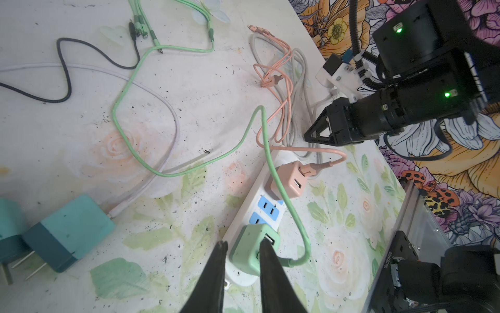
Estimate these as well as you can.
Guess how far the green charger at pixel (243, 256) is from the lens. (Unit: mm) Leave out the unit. 172
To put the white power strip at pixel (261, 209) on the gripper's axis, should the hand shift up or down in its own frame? down
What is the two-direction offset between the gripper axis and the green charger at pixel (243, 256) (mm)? 2 right, then 75 down
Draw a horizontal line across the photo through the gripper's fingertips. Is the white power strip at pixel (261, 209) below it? no
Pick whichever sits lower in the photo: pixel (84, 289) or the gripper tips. pixel (84, 289)
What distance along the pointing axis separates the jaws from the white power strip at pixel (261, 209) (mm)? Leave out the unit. 112
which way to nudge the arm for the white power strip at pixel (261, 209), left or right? right
